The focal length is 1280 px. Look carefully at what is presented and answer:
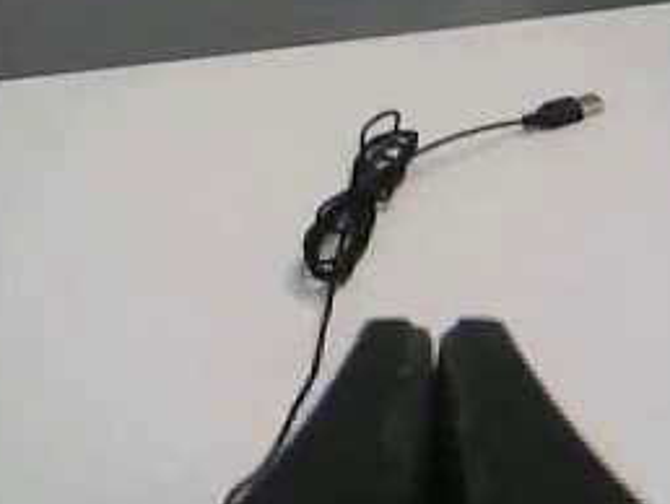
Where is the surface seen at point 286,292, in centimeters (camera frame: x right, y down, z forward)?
(-2.1, 1.7, 56.1)

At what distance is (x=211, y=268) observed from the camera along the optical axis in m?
0.584

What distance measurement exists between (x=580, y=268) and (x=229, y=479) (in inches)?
6.53

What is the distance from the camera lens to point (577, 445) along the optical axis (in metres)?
0.090

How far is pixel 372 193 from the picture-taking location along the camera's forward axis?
591mm

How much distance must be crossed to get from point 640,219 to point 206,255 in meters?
0.196

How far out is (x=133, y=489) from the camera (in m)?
0.491

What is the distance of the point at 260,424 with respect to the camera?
503 millimetres

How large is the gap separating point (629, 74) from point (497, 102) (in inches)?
2.71

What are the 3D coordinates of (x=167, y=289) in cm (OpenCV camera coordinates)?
(-7.4, 1.6, 57.9)

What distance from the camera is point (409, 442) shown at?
93mm

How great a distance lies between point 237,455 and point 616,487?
0.417 meters

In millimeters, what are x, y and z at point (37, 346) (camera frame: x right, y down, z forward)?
(-127, 39, 566)

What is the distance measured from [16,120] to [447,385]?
2.148 feet

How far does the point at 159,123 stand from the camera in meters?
0.691

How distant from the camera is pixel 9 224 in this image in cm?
64.4

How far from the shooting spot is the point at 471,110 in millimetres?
639
